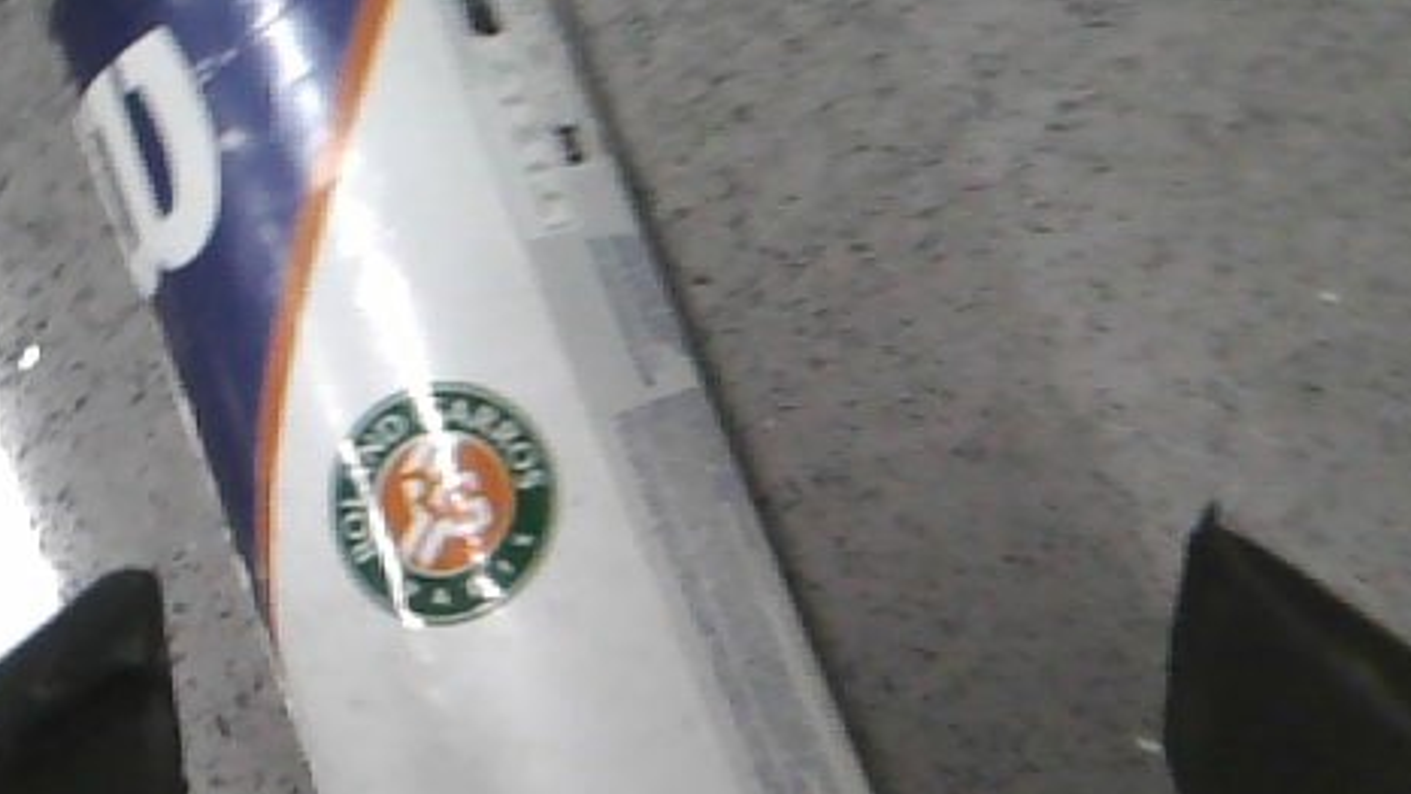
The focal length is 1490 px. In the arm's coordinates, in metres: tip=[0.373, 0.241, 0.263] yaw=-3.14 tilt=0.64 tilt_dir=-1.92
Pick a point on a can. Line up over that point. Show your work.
Can: pixel (591, 789)
Going straight down, the gripper lands at: (530, 644)
Offset right in the picture: about 0.008 m
Offset up in the picture: about -0.018 m
Picture right, in the arm's axes = (cos(yaw), sin(yaw)) = (cos(-3.14), sin(-3.14)) = (-1.000, -0.002)
Picture up, in the arm's axes = (-sin(yaw), cos(yaw)) = (0.002, -1.000)
Move = offset right * picture right + offset up * picture up = 0.008 * (-1.000, -0.002) + (-0.018) * (0.002, -1.000) = (-0.008, 0.018) m
Goal = tip + move = (0.373, 0.241) + (-0.008, 0.018) = (0.365, 0.259) m
Distance to move = sqrt((-0.008)^2 + 0.018^2) = 0.01970 m
Already lined up (within 0.02 m)? 0.01970 < 0.02, so yes
